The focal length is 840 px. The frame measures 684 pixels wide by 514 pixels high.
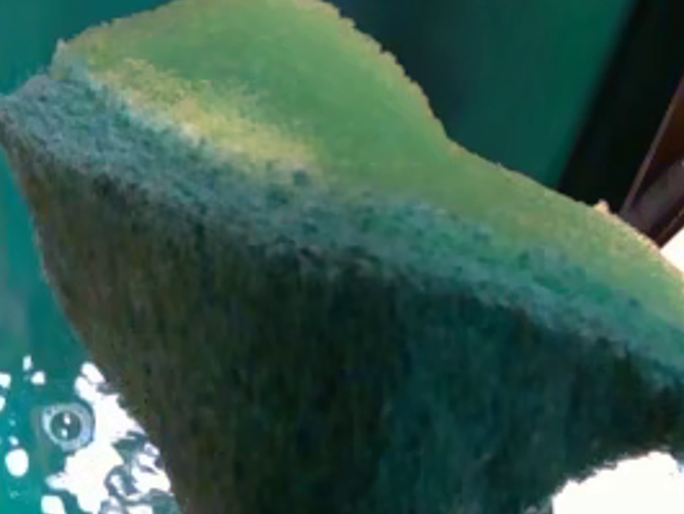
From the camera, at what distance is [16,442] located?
0.250m

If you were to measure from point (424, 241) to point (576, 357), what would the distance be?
1.6 cm

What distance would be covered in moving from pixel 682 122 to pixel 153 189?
0.198m

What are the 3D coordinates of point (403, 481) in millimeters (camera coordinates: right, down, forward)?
(5, 18, 68)

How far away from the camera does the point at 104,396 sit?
24.7 centimetres

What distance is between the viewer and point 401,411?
66 mm

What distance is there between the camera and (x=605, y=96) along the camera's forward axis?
0.228 metres

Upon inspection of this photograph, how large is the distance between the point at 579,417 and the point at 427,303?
0.057ft

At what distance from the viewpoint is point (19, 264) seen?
0.784ft

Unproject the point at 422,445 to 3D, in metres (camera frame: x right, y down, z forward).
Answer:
(0.006, 0.015, 0.068)

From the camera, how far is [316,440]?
0.219 ft

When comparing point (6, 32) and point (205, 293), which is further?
point (6, 32)

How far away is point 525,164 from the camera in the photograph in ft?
0.759

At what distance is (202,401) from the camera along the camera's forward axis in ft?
0.229

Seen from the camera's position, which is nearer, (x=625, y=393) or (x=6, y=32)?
(x=625, y=393)

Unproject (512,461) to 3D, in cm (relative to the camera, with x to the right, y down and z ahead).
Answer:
(1.4, 1.7, 7.1)

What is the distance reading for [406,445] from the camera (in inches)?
2.65

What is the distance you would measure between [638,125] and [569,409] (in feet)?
0.557

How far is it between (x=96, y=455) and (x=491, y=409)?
0.207 meters
